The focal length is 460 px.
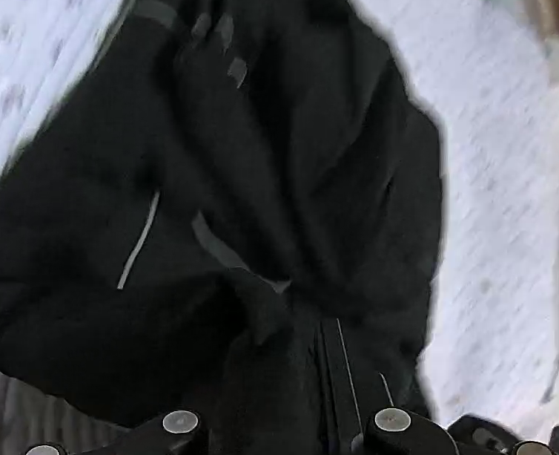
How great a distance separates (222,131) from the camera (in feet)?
0.78

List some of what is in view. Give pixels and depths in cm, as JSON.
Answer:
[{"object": "black jacket", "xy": [213, 165], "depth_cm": 24.0}]

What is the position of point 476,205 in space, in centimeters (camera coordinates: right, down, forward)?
(36.9, -4.0, 80.0)

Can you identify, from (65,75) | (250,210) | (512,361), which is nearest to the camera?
(65,75)

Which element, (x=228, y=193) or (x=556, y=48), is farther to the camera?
(x=556, y=48)

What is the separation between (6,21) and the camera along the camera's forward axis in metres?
0.18

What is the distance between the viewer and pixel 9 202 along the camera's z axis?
0.17 m

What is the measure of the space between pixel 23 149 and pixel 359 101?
20.7 centimetres

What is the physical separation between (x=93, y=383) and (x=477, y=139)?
850 mm

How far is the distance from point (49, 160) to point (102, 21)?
0.09 meters

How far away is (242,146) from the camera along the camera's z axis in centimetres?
24.4

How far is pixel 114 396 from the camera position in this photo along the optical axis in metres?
0.15

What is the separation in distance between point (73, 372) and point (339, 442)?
114 mm

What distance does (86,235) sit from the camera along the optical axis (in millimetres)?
196

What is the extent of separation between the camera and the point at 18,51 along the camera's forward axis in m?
0.18

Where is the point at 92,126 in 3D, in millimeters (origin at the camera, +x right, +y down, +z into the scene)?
(-91, -48, 204)

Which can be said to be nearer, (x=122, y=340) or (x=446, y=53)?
(x=122, y=340)

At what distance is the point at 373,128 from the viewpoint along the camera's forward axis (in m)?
0.30
